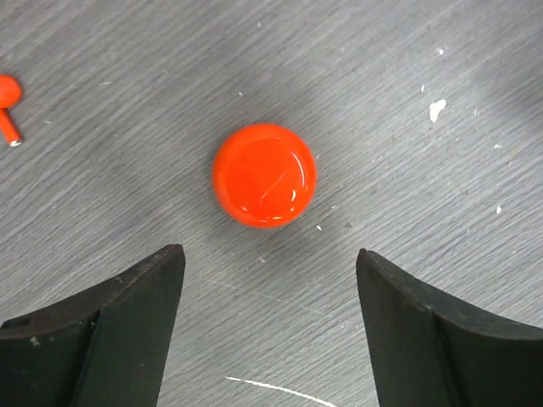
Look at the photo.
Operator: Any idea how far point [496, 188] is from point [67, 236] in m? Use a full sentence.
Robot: Between point [496, 188] and point [67, 236], the distance is 0.225 meters.
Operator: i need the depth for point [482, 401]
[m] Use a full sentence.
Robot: The picture puts point [482, 401] at a depth of 0.062 meters.
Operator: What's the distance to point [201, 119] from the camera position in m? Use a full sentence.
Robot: The estimated depth of point [201, 119] from the camera is 0.187 meters.
